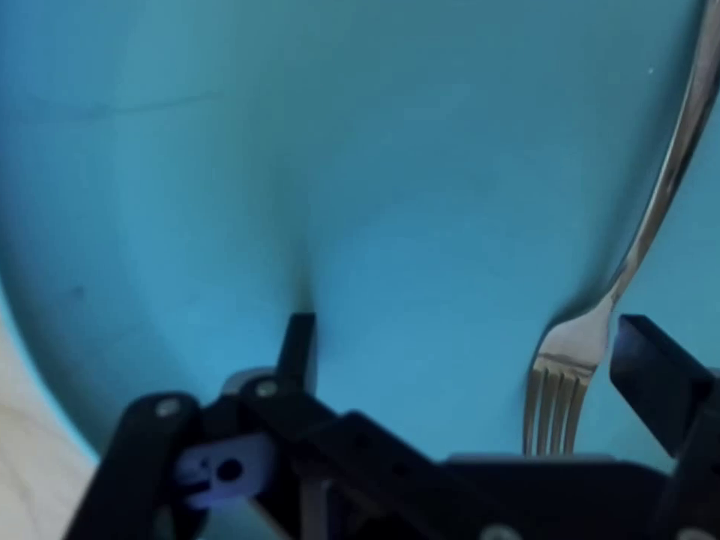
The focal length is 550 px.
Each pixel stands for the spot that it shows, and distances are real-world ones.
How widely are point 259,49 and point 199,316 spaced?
74 millimetres

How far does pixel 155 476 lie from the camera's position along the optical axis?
3.49 inches

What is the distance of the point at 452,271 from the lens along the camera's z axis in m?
0.169

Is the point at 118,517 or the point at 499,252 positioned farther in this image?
the point at 499,252

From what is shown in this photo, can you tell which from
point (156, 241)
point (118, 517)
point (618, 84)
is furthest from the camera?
point (618, 84)

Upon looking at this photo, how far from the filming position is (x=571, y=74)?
165mm

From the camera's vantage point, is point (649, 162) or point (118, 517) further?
point (649, 162)

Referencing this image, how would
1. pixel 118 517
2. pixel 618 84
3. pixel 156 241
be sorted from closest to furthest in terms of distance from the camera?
pixel 118 517, pixel 156 241, pixel 618 84

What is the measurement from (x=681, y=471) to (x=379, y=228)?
0.324 ft

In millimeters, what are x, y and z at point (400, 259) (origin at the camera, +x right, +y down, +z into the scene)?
(12, -3, 165)

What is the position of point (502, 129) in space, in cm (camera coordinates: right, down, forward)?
(4.2, -4.2, 16.4)

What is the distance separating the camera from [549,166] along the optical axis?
16.9 centimetres

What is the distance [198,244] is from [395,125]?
0.211 ft

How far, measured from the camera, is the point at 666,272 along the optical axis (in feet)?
0.606

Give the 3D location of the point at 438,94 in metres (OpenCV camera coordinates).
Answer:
(0.022, -0.050, 0.158)

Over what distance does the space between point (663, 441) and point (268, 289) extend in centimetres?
10.9

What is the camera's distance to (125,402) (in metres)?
0.148

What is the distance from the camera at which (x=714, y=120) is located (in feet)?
0.582

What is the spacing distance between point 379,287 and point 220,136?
6.2 cm

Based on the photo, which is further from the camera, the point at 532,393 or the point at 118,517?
the point at 532,393

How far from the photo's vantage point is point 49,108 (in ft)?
0.430

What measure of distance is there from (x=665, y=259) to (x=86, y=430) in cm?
18.2

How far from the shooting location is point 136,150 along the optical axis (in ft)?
0.464
